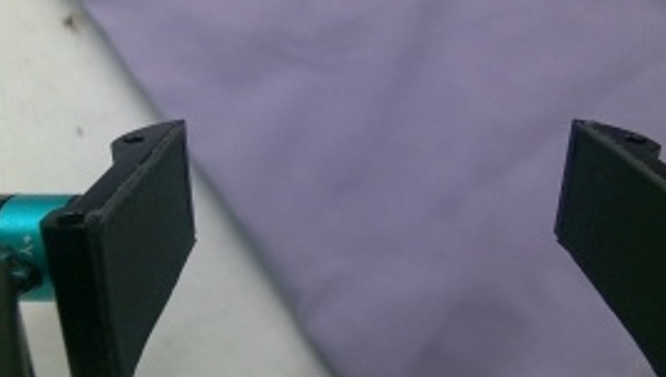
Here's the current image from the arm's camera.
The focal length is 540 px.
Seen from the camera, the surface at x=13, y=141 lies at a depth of 14.8 centimetres.
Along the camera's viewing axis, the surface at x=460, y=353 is 13.5 centimetres out.
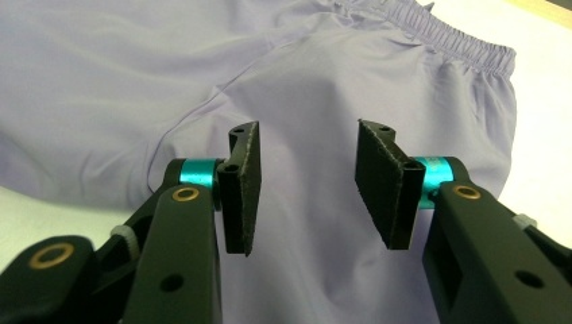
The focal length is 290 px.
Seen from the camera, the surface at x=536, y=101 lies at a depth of 23.4 centimetres.
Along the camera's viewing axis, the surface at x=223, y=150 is 17.1 centimetres out.
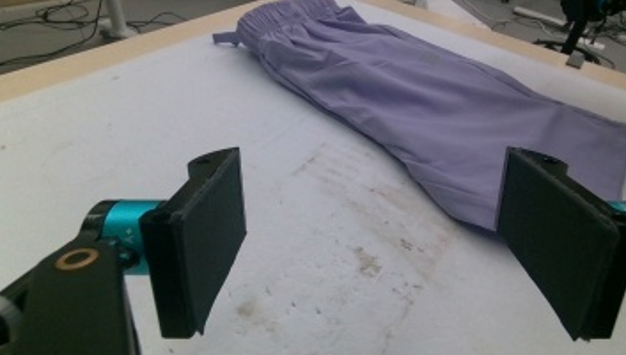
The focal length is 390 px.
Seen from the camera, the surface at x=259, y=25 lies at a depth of 39.6 centimetres.
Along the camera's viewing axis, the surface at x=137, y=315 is 20.6 centimetres out.
